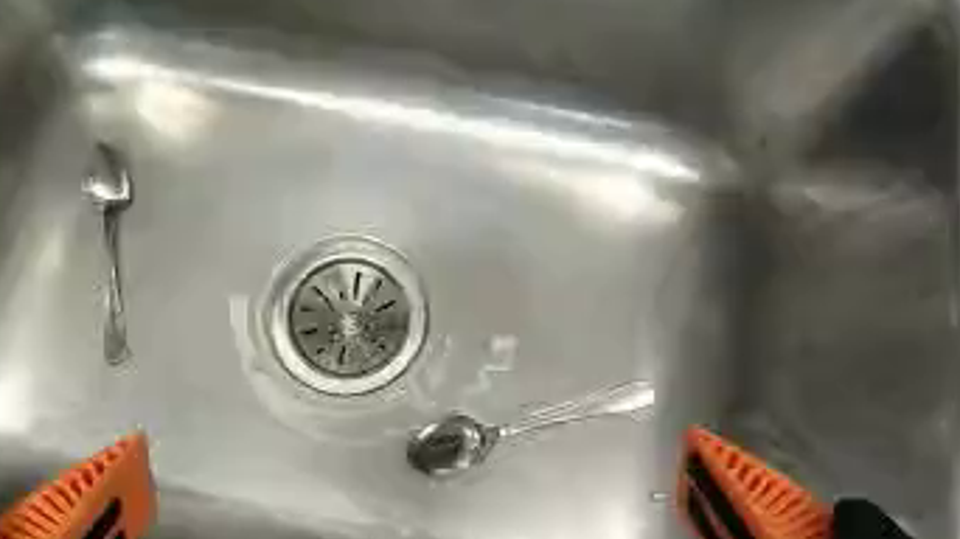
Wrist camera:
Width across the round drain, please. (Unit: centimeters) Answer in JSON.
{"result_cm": 11.0}

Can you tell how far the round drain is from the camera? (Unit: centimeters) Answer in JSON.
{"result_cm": 47.9}

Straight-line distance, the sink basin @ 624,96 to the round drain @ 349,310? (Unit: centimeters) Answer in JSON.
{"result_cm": 24.1}

